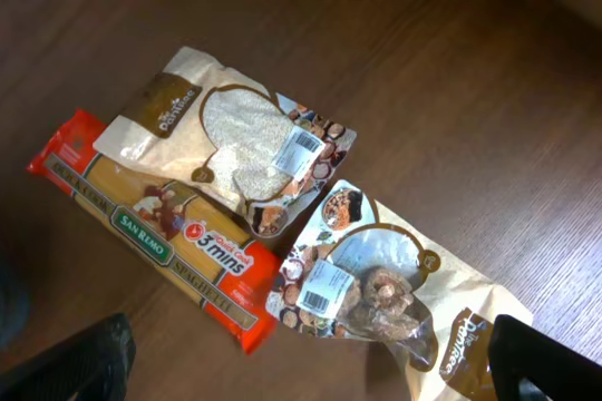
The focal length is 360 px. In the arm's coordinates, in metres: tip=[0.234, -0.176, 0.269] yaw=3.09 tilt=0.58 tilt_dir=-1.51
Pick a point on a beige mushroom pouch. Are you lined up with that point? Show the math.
Beige mushroom pouch: at (371, 283)
Spot straight below the gripper: (332, 277)
Error right in the picture ≈ 0.036 m
Error up in the picture ≈ -0.006 m
Picture right, in the arm's axes = (cos(yaw), sin(yaw)) = (cos(3.09), sin(3.09)) = (-0.999, 0.052)
Picture up, in the arm's axes = (-sin(yaw), cos(yaw)) = (-0.052, -0.999)
Move = error right × picture right + error up × picture up = 0.036 × (-0.999, 0.052) + (-0.006) × (-0.052, -0.999) = (-0.036, 0.008) m
Goal = tip + move = (0.234, -0.176) + (-0.036, 0.008) = (0.198, -0.168) m
Length of the move = √((-0.036)² + 0.008²) = 0.037 m
Lined up (within 0.02 m)? 0.037 ≥ 0.02, so no
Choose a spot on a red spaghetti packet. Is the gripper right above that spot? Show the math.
Red spaghetti packet: at (171, 241)
Spot straight below the gripper: (332, 277)
Error right in the picture ≈ -0.159 m
Error up in the picture ≈ 0.032 m
Picture right, in the arm's axes = (cos(yaw), sin(yaw)) = (cos(3.09), sin(3.09)) = (-0.999, 0.052)
Picture up, in the arm's axes = (-sin(yaw), cos(yaw)) = (-0.052, -0.999)
Move = error right × picture right + error up × picture up = -0.159 × (-0.999, 0.052) + 0.032 × (-0.052, -0.999) = (0.157, -0.040) m
Goal = tip + move = (0.234, -0.176) + (0.157, -0.040) = (0.391, -0.216) m
Length of the move = √(0.157² + (-0.040)²) = 0.162 m
Lined up (within 0.02 m)? 0.162 ≥ 0.02, so no
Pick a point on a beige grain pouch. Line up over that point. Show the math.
Beige grain pouch: at (232, 140)
Spot straight below the gripper: (332, 277)
Error right in the picture ≈ -0.104 m
Error up in the picture ≈ 0.136 m
Picture right, in the arm's axes = (cos(yaw), sin(yaw)) = (cos(3.09), sin(3.09)) = (-0.999, 0.052)
Picture up, in the arm's axes = (-sin(yaw), cos(yaw)) = (-0.052, -0.999)
Move = error right × picture right + error up × picture up = -0.104 × (-0.999, 0.052) + 0.136 × (-0.052, -0.999) = (0.097, -0.141) m
Goal = tip + move = (0.234, -0.176) + (0.097, -0.141) = (0.331, -0.317) m
Length of the move = √(0.097² + (-0.141)²) = 0.171 m
Already lined up (within 0.02 m)? 0.171 ≥ 0.02, so no
